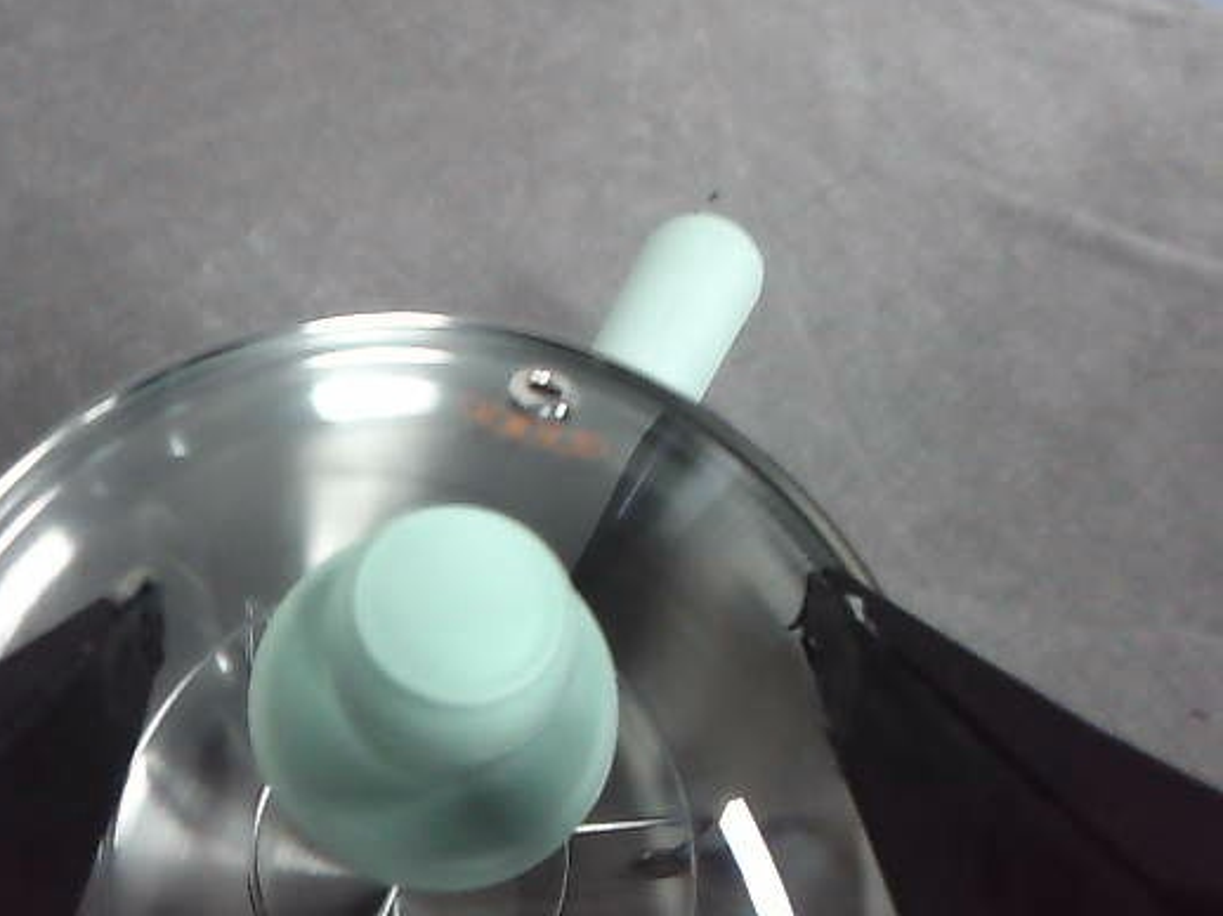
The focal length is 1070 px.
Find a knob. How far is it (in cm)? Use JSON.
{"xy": [433, 695], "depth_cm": 12.3}
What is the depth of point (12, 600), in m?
0.166
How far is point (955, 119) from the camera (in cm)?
51.8
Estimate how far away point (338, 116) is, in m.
0.464
